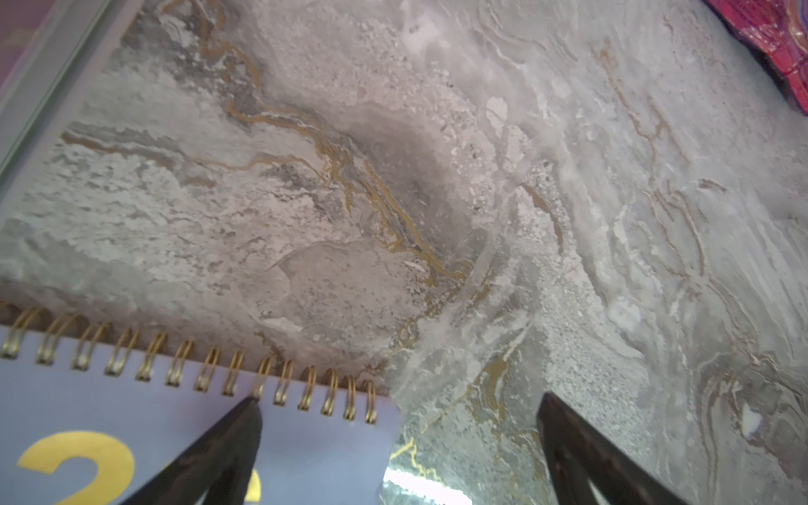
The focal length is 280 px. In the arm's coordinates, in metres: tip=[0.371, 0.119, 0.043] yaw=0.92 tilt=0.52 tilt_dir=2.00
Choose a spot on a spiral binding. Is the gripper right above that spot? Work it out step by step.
Spiral binding: pixel (68, 321)
Spot straight below the gripper: (384, 371)
Gap right in the image ≈ -0.108 m
Gap up in the image ≈ 0.028 m
Image right, in the arm's axes = (cos(yaw), sin(yaw)) = (cos(0.92), sin(0.92)) = (0.606, 0.796)
Image up, in the arm's axes = (-sin(yaw), cos(yaw)) = (-0.796, 0.606)
Move = gap right × image right + gap up × image up = -0.108 × (0.606, 0.796) + 0.028 × (-0.796, 0.606) = (-0.088, -0.069) m
Target = tip + move = (0.371, 0.119) + (-0.088, -0.069) = (0.283, 0.050) m
Length of the move = √((-0.088)² + (-0.069)²) = 0.112 m
Lined up (within 0.02 m)? 0.112 ≥ 0.02, so no
